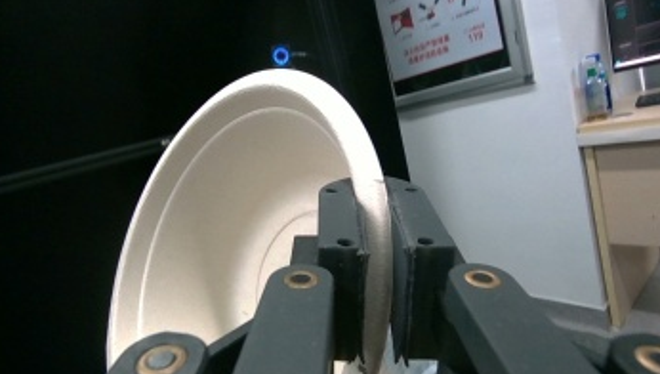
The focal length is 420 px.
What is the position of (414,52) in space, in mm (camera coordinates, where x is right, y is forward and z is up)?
(344, 1672, 544)

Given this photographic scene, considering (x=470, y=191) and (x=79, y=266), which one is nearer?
(x=79, y=266)

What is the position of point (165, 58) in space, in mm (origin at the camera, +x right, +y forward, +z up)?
(-520, 1304, 406)

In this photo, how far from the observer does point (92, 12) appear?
117.2cm

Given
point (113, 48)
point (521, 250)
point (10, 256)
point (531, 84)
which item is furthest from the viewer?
point (521, 250)

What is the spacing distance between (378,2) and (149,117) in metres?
1.04

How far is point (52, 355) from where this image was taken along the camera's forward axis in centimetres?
111.9

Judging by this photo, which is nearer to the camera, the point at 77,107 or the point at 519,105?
the point at 77,107

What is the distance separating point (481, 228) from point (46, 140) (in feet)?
5.12

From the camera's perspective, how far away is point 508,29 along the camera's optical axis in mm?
1385

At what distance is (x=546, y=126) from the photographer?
1.41 m

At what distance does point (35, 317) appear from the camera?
1088mm

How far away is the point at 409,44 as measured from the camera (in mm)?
1680

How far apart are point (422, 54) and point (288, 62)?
0.53 m

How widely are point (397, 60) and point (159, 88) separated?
96.2cm

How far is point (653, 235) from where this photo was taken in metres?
1.30

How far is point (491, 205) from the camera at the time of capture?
5.466 feet
